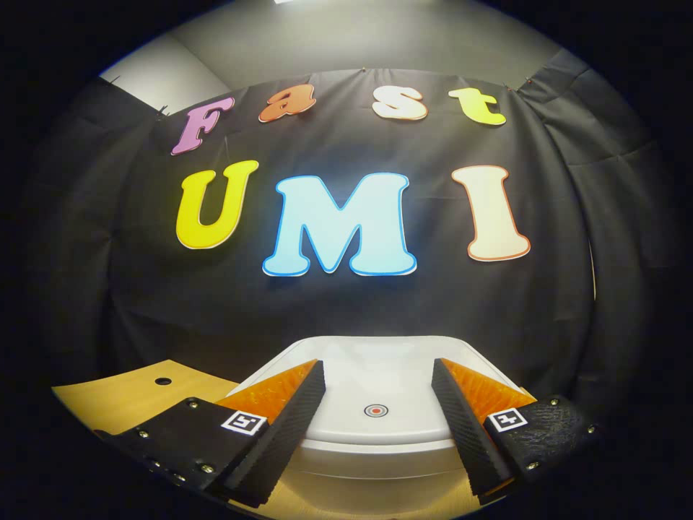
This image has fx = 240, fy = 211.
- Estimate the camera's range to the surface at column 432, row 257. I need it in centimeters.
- roughly 48.2 cm
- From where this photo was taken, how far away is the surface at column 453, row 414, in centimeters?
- roughly 8.3 cm
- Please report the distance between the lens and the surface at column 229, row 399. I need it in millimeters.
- roughly 84 mm
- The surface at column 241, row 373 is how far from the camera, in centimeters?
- roughly 49.9 cm
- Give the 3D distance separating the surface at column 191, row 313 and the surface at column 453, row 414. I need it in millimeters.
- roughly 689 mm
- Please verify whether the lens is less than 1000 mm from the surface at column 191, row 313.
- yes
